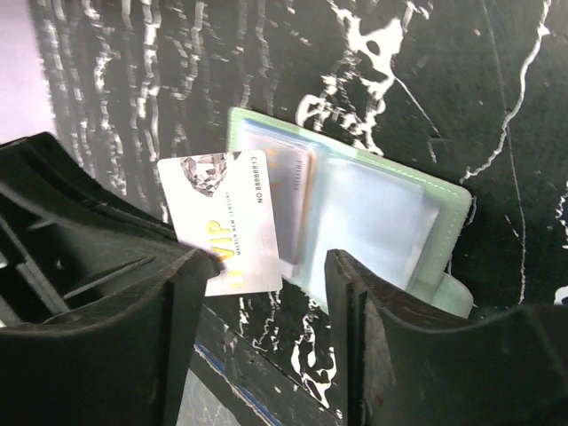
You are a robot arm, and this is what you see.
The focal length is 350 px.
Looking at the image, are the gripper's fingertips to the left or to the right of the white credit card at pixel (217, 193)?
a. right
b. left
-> a
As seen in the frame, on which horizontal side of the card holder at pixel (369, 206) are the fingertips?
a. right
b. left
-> b
